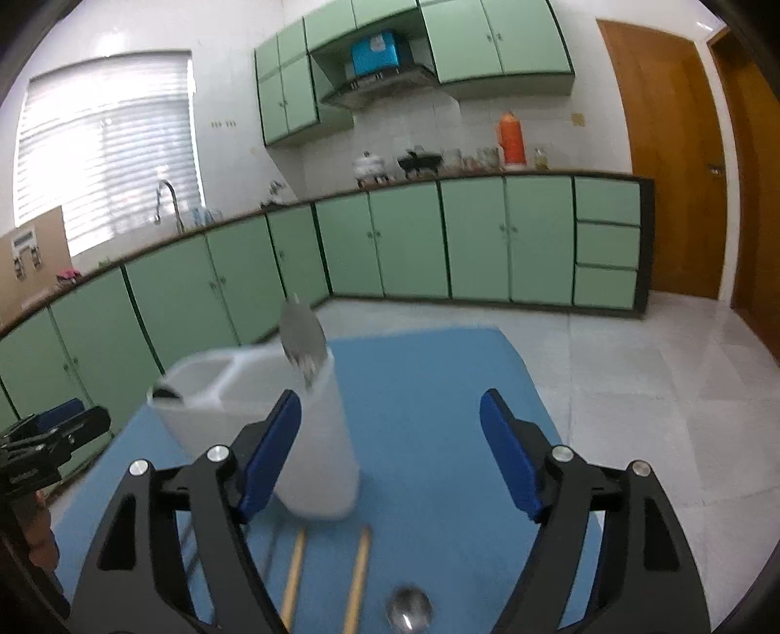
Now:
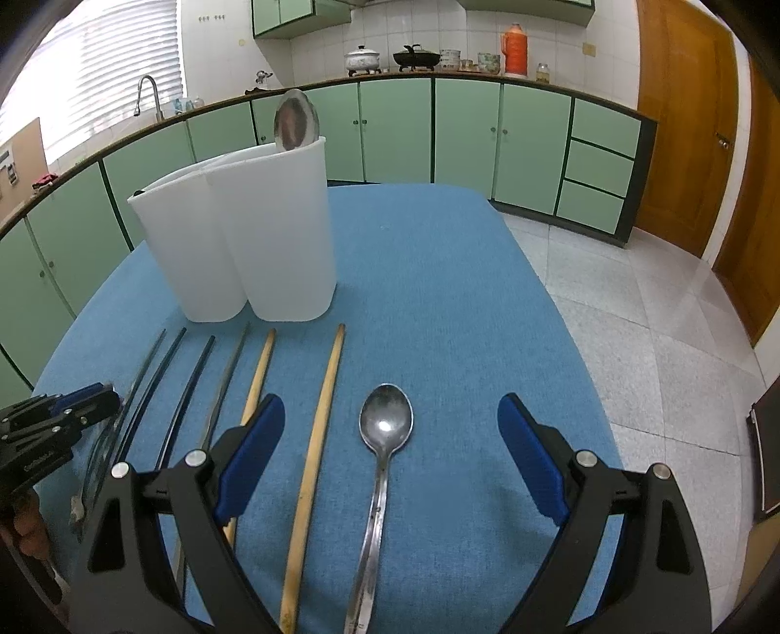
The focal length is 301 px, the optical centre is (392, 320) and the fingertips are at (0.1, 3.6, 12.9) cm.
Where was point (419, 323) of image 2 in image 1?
[437, 520]
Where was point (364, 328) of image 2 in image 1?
[388, 526]
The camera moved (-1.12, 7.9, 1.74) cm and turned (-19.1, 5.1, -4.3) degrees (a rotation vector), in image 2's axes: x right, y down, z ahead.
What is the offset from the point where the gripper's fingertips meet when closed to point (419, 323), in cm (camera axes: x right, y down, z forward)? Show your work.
Match in image 1: (437, 520)
Lens distortion: too large to triangulate
Depth by eye ~ 21.1 cm
Right of the camera = (x - centre x) * depth / focal length = (419 - 392) * 21.1 / 301 = 1.9 cm
Down from the camera = (y - centre y) * depth / focal length = (323 - 320) * 21.1 / 301 = 0.2 cm
Offset = (right, down, depth) - fingertips = (1.9, 0.2, 21.1) - (0.1, 3.6, 12.9) = (1.8, -3.4, 8.2) cm
Between the fingers? no
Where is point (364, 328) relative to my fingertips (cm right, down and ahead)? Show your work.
Match in image 1: (388, 526)
Lens distortion: too large to triangulate
Depth by eye ~ 20.9 cm
Right of the camera = (x - centre x) * depth / focal length = (364 - 392) * 20.9 / 301 = -1.9 cm
Down from the camera = (y - centre y) * depth / focal length = (328 - 320) * 20.9 / 301 = 0.6 cm
Offset = (right, down, depth) - fingertips = (-1.9, 0.6, 20.9) - (0.1, 3.6, 12.9) = (-2.0, -3.0, 8.0) cm
Between the fingers? no
